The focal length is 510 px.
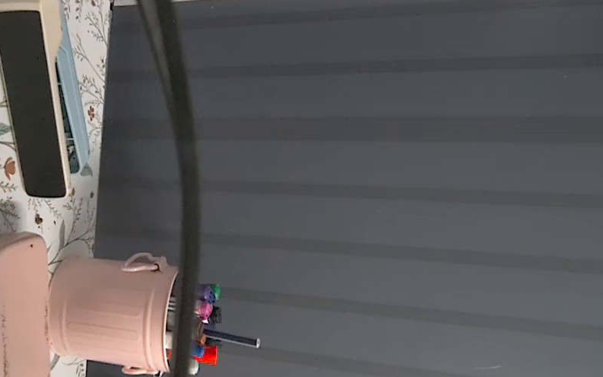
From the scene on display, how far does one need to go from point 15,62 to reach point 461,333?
47.3 centimetres

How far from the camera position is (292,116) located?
0.589m

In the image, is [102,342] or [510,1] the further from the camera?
[510,1]

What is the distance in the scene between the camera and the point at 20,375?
0.329 m

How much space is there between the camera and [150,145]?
59.2 centimetres

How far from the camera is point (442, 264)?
569mm

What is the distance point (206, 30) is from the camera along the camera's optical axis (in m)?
0.603

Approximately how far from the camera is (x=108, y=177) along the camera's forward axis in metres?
0.588

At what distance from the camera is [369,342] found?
22.16 inches

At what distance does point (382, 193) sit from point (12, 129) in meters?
0.374

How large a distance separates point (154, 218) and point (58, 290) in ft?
0.589

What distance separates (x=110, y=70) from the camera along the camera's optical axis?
0.601m

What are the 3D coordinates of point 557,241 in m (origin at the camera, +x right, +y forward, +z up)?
(0.227, 0.569, -0.049)

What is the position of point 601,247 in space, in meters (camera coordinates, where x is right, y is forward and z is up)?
(0.261, 0.568, -0.053)

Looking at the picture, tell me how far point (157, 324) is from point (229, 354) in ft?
0.576

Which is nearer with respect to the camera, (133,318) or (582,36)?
(133,318)

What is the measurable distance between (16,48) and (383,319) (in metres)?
0.426

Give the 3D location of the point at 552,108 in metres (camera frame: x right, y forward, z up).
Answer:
(0.225, 0.582, 0.069)

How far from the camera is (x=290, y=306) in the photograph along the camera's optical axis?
0.569 m

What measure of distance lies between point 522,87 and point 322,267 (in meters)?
0.251

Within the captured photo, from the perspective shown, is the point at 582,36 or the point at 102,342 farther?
the point at 582,36
